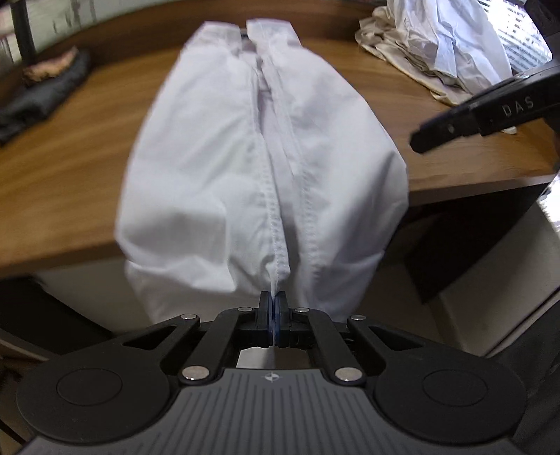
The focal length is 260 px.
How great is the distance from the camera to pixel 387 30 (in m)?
0.484

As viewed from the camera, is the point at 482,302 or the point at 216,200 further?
the point at 482,302

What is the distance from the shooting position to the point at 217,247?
0.166m

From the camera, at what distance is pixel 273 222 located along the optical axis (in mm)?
161

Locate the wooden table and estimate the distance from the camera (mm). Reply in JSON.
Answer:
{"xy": [63, 196], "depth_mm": 213}

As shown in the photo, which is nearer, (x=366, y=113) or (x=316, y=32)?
(x=366, y=113)

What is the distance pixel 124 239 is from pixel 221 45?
41.1cm

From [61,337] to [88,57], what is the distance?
2.319 ft

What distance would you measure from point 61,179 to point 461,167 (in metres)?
0.487

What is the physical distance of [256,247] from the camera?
0.154 m

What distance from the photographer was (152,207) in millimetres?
176

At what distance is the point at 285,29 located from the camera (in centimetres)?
41.9

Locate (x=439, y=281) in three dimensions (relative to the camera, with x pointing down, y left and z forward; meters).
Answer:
(0.184, -0.619, 0.821)

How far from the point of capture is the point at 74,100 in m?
0.362

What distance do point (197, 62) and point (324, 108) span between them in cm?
22.4

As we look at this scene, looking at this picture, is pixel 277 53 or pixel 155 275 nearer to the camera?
pixel 155 275

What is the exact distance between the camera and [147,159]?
0.212 meters

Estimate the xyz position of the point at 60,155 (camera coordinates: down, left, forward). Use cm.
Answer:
(-10.5, 29.0, 25.6)
